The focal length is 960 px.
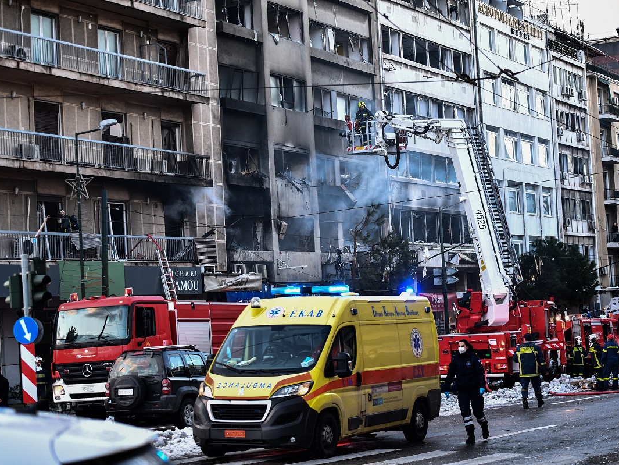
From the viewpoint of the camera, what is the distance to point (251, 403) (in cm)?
1268

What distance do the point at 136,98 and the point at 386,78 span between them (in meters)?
17.6

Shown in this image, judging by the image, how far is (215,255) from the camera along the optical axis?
3689 centimetres

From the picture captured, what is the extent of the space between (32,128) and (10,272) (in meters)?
5.04

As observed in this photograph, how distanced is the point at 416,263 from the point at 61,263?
1647cm

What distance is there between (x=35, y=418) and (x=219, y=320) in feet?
70.9

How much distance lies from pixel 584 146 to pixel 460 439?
183 feet

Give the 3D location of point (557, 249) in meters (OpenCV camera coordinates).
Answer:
(13.99, 0.95, 54.31)

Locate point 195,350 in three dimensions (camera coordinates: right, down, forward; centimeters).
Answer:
(-237, 245, 1993)

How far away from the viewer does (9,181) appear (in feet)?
99.0

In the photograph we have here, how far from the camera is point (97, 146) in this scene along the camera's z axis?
32.4 metres

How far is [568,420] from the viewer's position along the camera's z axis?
1747 cm

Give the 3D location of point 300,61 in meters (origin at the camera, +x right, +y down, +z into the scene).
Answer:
(-0.39, -7.58, 42.75)

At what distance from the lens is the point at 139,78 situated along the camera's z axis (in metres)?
34.1

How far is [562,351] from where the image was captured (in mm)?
29609

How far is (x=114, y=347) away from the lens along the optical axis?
2173cm

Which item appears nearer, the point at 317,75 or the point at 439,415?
the point at 439,415

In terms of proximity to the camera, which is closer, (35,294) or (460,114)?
(35,294)

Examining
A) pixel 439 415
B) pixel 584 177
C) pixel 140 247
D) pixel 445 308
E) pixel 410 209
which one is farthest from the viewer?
pixel 584 177

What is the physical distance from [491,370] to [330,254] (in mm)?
19465

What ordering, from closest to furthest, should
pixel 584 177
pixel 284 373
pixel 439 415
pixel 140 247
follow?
pixel 284 373 < pixel 439 415 < pixel 140 247 < pixel 584 177

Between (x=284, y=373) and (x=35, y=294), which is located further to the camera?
(x=35, y=294)

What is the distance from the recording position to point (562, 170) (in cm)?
6469
